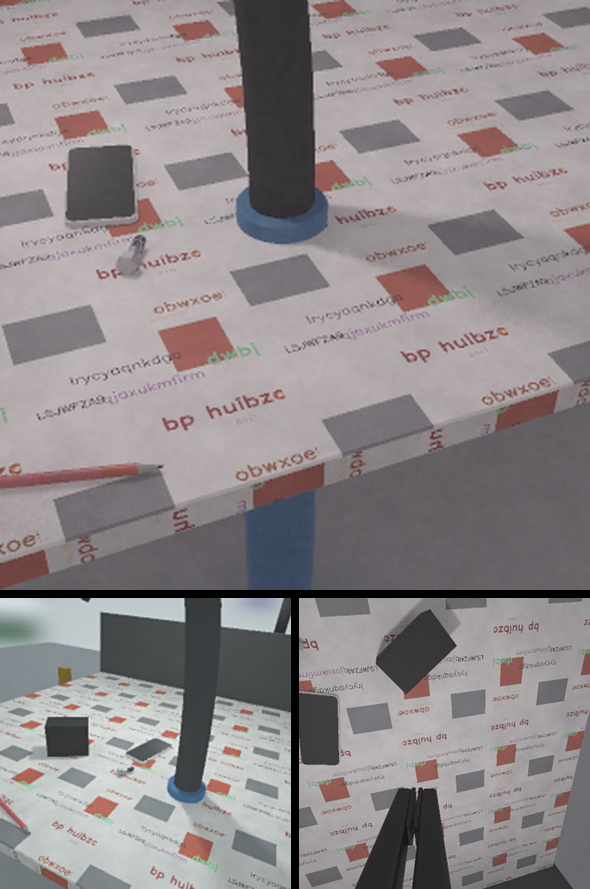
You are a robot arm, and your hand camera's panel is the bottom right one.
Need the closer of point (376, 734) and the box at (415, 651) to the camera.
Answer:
The box at (415, 651).
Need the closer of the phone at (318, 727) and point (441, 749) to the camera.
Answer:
The phone at (318, 727).
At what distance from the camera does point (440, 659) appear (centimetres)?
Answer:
34.7 cm.
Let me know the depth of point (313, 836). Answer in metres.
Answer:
0.538 m.
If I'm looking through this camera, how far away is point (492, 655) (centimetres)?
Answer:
45.6 cm.
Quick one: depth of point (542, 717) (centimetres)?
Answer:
55.3 cm.
